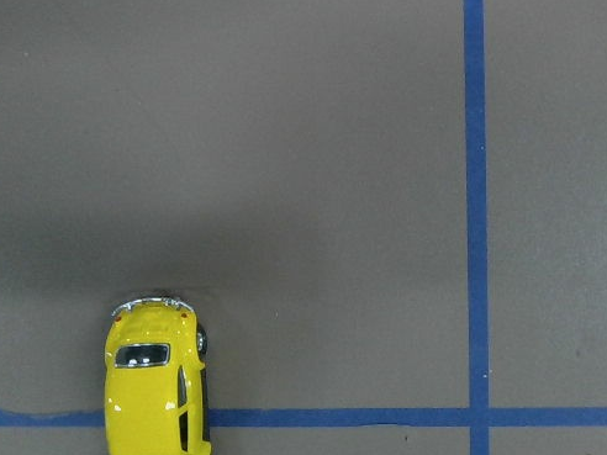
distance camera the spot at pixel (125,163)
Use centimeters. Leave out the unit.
30.6
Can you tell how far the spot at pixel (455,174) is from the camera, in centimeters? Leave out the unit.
29.0
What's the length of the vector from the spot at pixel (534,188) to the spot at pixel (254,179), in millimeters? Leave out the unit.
146
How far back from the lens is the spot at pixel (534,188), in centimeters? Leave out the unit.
28.7
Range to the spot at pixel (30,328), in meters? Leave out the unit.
0.318
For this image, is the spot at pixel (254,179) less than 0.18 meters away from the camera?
No
